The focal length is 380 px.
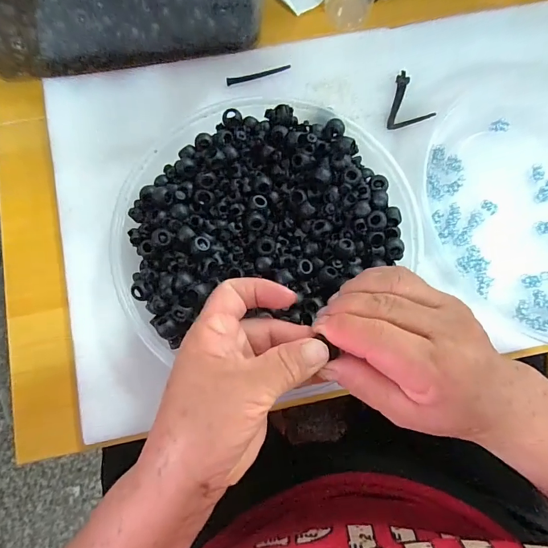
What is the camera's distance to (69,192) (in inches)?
12.95

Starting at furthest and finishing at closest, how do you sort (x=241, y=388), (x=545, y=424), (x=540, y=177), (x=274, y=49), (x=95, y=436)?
(x=274, y=49) > (x=540, y=177) > (x=95, y=436) > (x=545, y=424) > (x=241, y=388)

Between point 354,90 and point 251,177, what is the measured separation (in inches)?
5.76

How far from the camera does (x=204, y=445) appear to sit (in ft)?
0.555

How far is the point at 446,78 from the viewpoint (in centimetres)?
35.6

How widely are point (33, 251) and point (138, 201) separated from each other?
12.4 cm

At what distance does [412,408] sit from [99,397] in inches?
9.37

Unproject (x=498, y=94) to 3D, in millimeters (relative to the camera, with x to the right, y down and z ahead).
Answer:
(207, -166, 347)

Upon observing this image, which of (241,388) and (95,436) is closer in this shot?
(241,388)

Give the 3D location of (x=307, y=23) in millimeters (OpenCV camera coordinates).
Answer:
(36, -269, 403)

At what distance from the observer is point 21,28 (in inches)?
13.65

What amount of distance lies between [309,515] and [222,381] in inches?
6.10

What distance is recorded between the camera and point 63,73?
365 millimetres

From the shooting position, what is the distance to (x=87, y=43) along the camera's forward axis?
351 mm

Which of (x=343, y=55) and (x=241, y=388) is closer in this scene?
(x=241, y=388)

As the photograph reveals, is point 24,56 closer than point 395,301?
No

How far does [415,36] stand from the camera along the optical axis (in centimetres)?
38.0

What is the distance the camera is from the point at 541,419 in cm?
20.0

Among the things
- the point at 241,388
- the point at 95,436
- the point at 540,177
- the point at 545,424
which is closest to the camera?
the point at 241,388

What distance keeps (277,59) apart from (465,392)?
34.0 cm

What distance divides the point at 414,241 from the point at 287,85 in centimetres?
19.6

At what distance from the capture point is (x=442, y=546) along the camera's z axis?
0.202m

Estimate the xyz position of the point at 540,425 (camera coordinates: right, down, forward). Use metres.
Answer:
(0.141, 0.080, 0.199)
